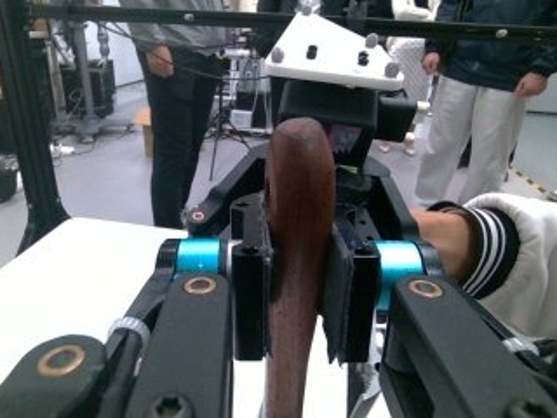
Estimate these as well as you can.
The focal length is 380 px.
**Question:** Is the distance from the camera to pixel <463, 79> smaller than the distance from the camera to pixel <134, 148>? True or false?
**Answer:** true

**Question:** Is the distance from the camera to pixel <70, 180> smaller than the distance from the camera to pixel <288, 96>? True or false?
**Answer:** false

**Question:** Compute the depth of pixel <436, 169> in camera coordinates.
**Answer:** ~2.07 m

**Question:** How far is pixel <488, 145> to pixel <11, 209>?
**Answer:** ~2.44 m

